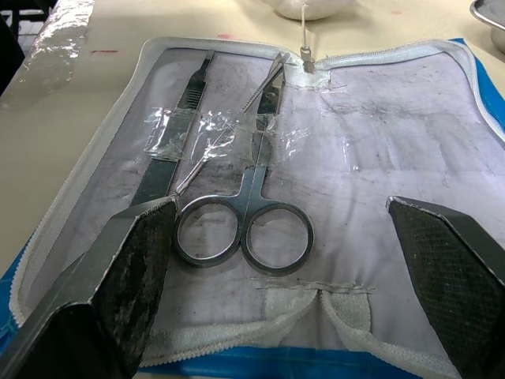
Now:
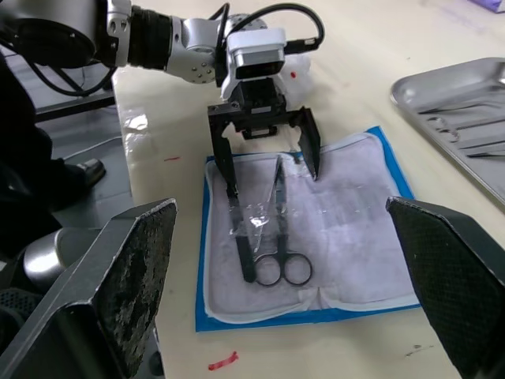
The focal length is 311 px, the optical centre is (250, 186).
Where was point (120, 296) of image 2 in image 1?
on the gripper
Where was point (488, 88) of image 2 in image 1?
out of view
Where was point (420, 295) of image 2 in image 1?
on the gripper
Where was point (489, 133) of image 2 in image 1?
out of view
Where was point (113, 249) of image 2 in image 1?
on the gripper
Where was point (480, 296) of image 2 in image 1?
on the gripper
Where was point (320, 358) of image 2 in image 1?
out of view
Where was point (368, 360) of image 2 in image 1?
out of view
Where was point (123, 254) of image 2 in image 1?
on the gripper
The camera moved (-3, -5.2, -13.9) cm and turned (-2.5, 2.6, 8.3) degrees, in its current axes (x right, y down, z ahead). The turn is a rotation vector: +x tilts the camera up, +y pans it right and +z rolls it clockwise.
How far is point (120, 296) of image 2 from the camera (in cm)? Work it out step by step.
Same point in image 1: it moves with the camera, so can't triangulate
Depth ≈ 6.2 cm
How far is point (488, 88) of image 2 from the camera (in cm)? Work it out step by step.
Same point in image 1: out of view, so can't triangulate
Depth ≈ 39.7 cm
